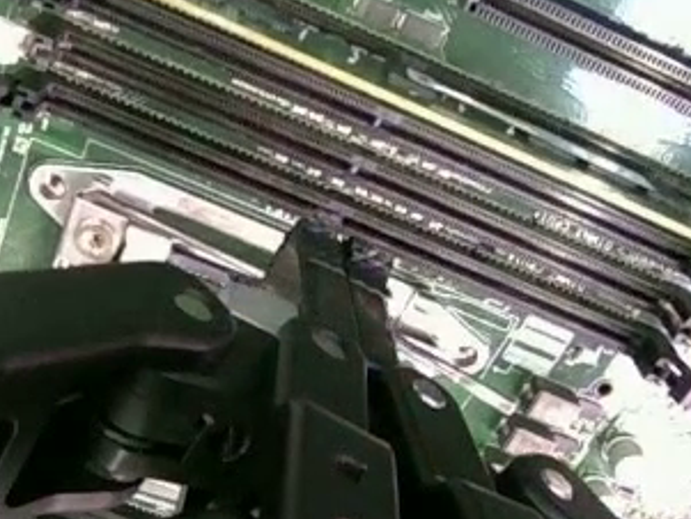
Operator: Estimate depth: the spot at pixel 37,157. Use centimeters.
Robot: Maybe 18.0 centimeters.
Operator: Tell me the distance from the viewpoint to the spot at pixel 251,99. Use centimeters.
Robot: Close to 17.5 centimeters.
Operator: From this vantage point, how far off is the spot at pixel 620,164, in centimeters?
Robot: Looks like 17.5 centimeters.
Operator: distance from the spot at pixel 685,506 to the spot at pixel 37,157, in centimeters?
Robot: Estimated: 16.6 centimeters.
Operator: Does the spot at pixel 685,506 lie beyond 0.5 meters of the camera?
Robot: no
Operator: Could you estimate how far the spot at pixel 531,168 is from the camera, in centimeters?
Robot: Roughly 18.2 centimeters from the viewpoint.
